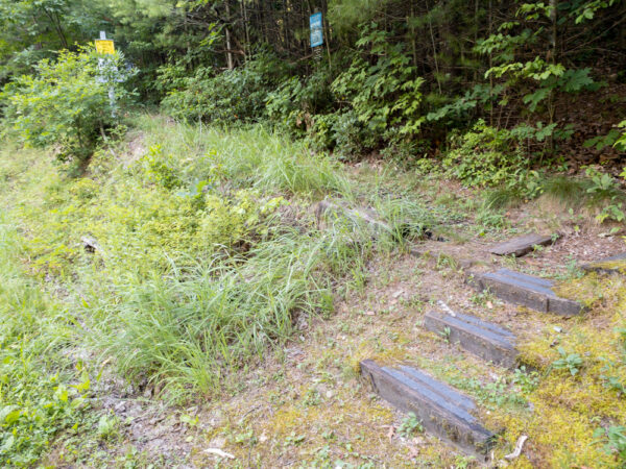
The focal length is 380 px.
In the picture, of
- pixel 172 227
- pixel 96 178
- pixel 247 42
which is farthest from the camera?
pixel 247 42

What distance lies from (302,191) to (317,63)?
3752 millimetres

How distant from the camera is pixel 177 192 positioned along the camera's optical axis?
14.4ft

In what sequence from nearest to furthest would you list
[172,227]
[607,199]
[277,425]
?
[277,425]
[607,199]
[172,227]

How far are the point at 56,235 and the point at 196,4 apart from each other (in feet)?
18.2

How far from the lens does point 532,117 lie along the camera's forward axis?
4.60 metres

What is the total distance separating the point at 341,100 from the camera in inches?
247

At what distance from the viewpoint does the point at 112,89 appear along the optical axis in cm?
796

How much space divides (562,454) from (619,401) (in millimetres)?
350

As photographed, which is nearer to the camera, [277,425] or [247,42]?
[277,425]

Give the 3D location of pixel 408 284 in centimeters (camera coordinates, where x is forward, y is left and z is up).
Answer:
(287, -71, -37)

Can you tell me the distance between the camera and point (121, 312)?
290 cm

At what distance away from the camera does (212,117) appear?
316 inches

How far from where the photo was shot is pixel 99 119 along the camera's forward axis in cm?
780

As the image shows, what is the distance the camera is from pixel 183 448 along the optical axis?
82.0 inches

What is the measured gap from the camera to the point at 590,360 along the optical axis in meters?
1.77

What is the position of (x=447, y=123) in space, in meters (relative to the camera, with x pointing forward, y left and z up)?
(5.01, -1.75, 1.45)

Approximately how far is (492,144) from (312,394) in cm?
355

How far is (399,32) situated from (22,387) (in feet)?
19.4

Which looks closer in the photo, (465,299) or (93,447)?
(93,447)

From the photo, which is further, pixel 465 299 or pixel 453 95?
pixel 453 95

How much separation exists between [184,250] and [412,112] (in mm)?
3336

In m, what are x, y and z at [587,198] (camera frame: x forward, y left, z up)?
(3.30, -2.36, 0.31)
